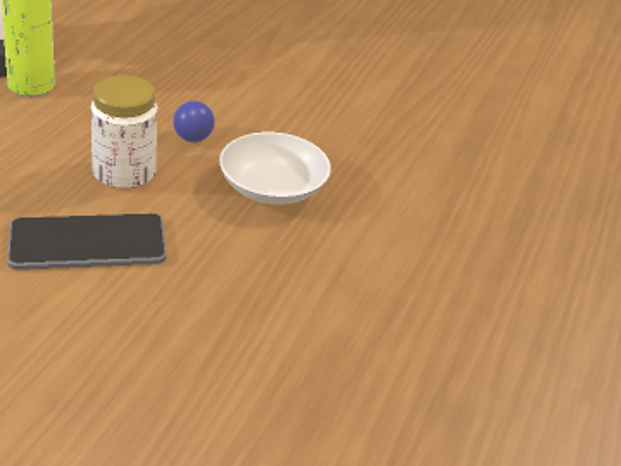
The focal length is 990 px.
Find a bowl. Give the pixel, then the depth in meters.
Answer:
(275, 168), 1.048 meters

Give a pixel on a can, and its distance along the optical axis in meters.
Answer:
(28, 33), 1.058 meters

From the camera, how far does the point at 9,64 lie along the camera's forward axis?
1089mm

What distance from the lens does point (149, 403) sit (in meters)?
0.786

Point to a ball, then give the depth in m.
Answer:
[194, 121], 1.045 m

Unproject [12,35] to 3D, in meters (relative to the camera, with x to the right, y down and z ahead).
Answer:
(-0.326, -0.216, 1.061)

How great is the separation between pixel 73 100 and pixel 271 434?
0.516 meters

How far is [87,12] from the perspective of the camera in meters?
1.287

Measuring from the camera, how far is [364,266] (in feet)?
3.101

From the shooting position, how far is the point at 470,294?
931mm

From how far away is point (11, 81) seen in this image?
3.617ft

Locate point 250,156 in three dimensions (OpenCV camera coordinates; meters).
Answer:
(-0.063, -0.081, 1.047)

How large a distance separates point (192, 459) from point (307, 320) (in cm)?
18.2

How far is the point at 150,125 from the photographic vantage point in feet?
3.158

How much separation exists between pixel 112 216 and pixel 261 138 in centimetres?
19.2

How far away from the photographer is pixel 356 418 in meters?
0.799
